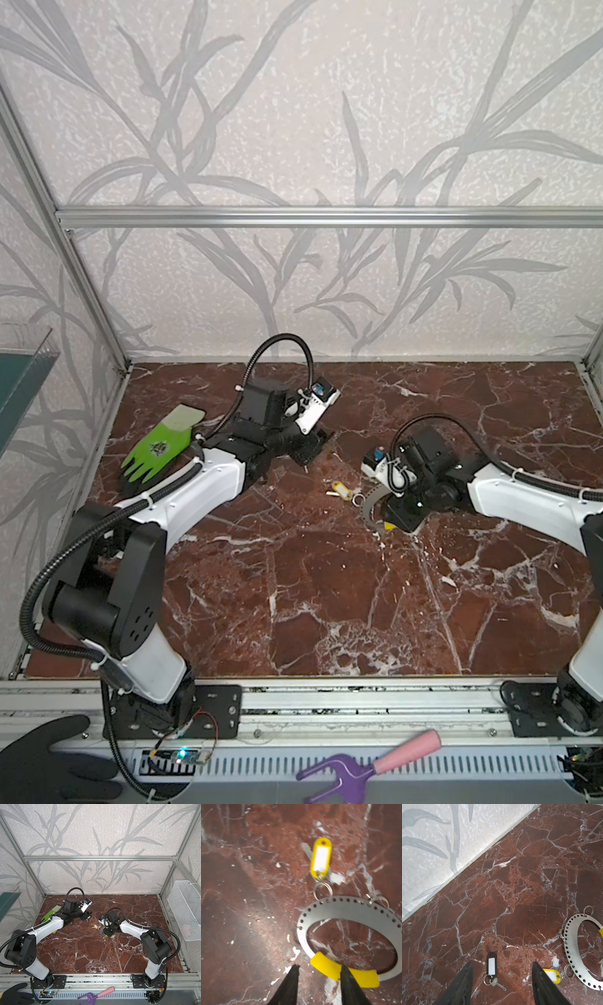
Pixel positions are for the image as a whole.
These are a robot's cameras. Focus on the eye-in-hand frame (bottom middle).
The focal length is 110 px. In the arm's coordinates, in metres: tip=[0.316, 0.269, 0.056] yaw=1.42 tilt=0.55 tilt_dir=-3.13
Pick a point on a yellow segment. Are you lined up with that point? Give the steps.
Yellow segment: at (366, 977)
Spot straight below the gripper: (320, 952)
Gap right in the image ≈ 0.054 m
Gap up in the image ≈ -0.026 m
Image right, in the arm's axes = (cos(yaw), sin(yaw)) = (cos(1.42), sin(1.42)) = (0.150, 0.989)
Image up, in the arm's axes = (-sin(yaw), cos(yaw)) = (-0.989, 0.150)
Move = gap right * image right + gap up * image up = 0.054 * (0.150, 0.989) + (-0.026) * (-0.989, 0.150) = (0.034, 0.050) m
Goal = tip + move = (0.316, 0.269) + (0.034, 0.050) = (0.350, 0.319) m
Length of the move = sqrt(0.034^2 + 0.050^2) = 0.060 m
Lined up (within 0.02 m)? 0.060 >= 0.02, so no
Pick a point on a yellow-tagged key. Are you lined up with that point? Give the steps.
Yellow-tagged key: at (321, 856)
Spot straight below the gripper: (320, 952)
Gap right in the image ≈ 0.002 m
Gap up in the image ≈ 0.111 m
Image right, in the arm's axes = (cos(yaw), sin(yaw)) = (cos(1.42), sin(1.42)) = (0.150, 0.989)
Image up, in the arm's axes = (-sin(yaw), cos(yaw)) = (-0.989, 0.150)
Move = gap right * image right + gap up * image up = 0.002 * (0.150, 0.989) + 0.111 * (-0.989, 0.150) = (-0.109, 0.019) m
Goal = tip + move = (0.316, 0.269) + (-0.109, 0.019) = (0.207, 0.288) m
Length of the move = sqrt((-0.109)^2 + 0.019^2) = 0.111 m
Lined up (within 0.02 m)? 0.111 >= 0.02, so no
